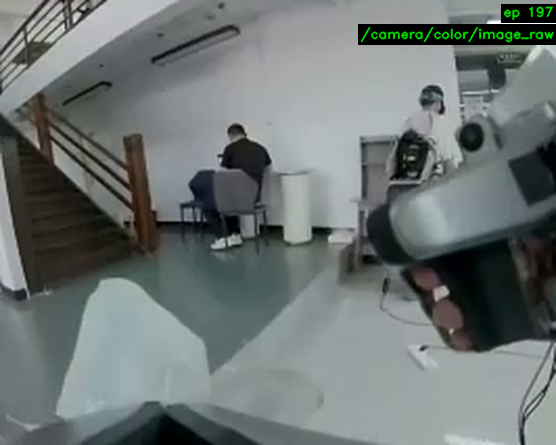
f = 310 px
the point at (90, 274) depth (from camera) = 2.43 m
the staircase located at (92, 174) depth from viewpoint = 3.30 m
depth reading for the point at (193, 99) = 3.92 m
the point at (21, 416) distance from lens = 0.80 m
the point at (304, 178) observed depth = 3.26 m
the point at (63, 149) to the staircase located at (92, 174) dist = 0.72 m
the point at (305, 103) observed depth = 3.49 m
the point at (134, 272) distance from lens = 2.49 m
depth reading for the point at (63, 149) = 3.45 m
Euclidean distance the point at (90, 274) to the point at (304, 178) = 2.25 m
